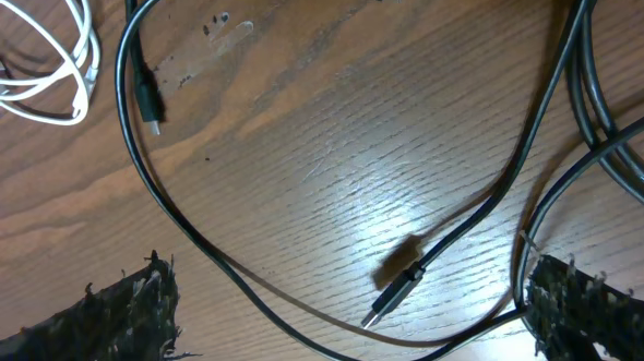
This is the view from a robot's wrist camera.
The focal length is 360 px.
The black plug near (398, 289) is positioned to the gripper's right.
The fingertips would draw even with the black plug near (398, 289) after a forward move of 66 mm.
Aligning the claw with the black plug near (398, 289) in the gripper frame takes 27 mm right and 63 mm down.
